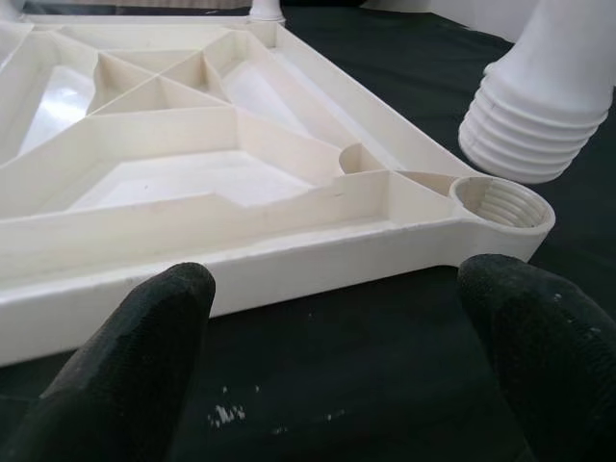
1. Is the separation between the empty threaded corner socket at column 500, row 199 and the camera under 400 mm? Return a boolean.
True
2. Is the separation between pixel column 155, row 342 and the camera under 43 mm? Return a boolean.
False
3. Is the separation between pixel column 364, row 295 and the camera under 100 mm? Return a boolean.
False
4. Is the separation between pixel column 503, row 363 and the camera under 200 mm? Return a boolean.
True
